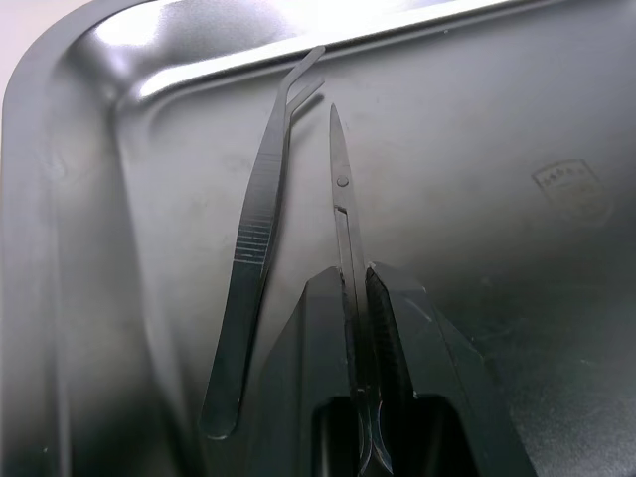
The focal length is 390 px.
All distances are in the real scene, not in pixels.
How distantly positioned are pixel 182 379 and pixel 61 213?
55mm

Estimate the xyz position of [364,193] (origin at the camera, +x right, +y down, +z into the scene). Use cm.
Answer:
(1.3, -1.3, 12.0)

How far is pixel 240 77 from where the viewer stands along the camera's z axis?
14.2 centimetres

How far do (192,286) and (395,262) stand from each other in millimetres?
56

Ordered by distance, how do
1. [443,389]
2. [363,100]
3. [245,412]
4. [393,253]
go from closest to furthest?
[443,389] < [245,412] < [393,253] < [363,100]

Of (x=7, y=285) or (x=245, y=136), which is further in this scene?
(x=245, y=136)

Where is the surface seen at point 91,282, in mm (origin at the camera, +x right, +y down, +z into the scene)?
(-57, 12, 96)

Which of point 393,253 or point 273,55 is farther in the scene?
point 273,55

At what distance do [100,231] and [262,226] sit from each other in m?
0.045

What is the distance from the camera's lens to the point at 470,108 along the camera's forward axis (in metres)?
0.136

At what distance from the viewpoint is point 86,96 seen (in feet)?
0.412

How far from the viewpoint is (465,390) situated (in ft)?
0.199

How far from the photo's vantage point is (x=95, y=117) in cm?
12.6

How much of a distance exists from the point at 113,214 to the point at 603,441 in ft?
0.445

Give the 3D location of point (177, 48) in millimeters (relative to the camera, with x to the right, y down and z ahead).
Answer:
(-52, -68, 140)

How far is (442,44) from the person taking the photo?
15.2 cm

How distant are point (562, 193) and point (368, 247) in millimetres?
64

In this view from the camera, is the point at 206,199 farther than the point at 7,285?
Yes

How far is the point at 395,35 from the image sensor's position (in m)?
0.152

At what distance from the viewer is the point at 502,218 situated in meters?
0.115

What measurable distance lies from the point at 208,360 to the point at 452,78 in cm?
12.7

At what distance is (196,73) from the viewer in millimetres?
142

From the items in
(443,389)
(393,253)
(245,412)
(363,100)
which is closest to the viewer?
(443,389)
